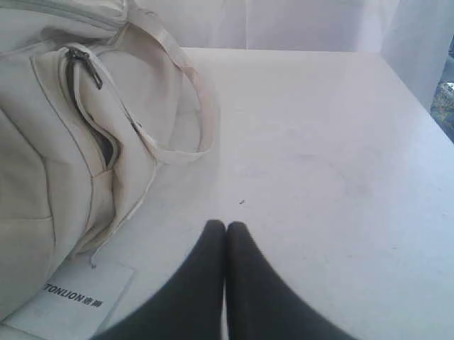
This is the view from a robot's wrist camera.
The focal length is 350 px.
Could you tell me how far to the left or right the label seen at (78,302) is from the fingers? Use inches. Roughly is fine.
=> Approximately 4in to the left.
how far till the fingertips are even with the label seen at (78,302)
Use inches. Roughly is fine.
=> 4in or so.
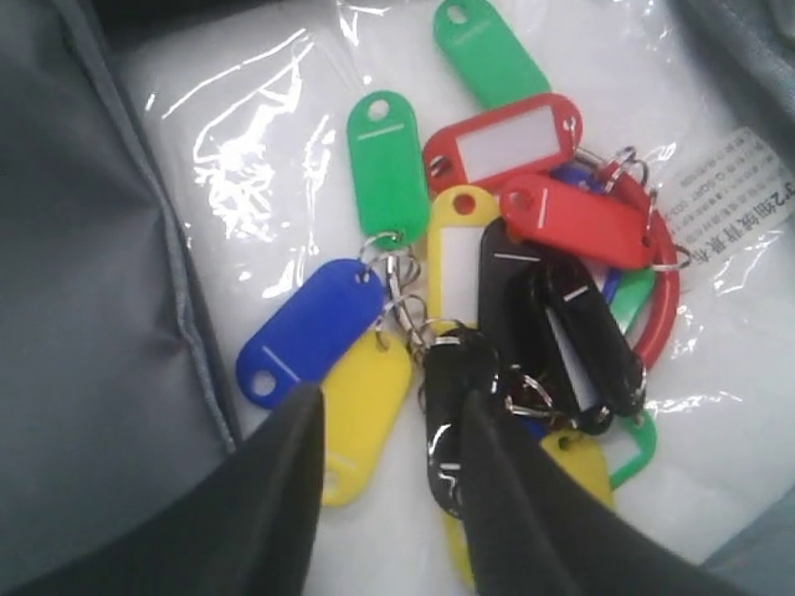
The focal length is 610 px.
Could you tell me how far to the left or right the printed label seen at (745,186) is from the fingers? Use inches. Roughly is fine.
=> Approximately 4in to the right.
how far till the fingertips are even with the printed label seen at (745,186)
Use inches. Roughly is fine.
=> 3in or so.
